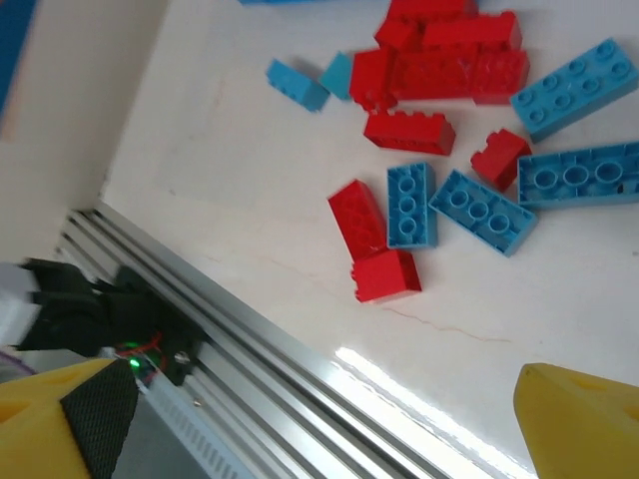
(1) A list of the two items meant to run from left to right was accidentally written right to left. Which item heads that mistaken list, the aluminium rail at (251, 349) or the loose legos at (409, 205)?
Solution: the loose legos
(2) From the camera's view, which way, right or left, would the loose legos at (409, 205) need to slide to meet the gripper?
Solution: left
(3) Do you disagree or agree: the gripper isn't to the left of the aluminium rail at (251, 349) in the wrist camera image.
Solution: agree
